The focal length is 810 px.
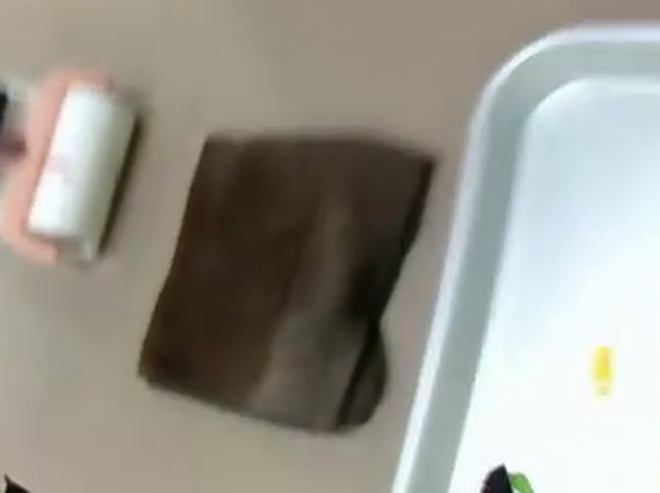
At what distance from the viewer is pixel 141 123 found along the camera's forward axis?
0.56m

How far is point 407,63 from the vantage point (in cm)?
44.9

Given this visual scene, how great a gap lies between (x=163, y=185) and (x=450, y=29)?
21.7cm

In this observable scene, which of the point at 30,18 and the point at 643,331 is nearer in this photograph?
the point at 643,331

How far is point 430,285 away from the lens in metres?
0.41

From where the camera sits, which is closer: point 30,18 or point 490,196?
point 490,196

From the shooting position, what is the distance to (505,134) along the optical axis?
1.264ft

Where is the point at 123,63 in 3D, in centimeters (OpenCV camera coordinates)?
(-15.6, -14.1, 59.7)

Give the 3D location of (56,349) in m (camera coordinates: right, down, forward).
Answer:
(-0.193, 0.074, 0.553)

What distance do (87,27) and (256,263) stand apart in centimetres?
31.1

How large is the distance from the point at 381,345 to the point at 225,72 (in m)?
0.23

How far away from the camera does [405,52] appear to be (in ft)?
1.48

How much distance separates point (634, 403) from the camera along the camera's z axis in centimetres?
33.2

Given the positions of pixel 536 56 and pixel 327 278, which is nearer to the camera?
pixel 536 56

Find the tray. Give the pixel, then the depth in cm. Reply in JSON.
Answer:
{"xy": [450, 443], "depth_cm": 36.3}

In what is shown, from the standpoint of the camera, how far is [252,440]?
0.44m

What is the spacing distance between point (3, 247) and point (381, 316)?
1.180 ft

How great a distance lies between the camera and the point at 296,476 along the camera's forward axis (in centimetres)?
41.7
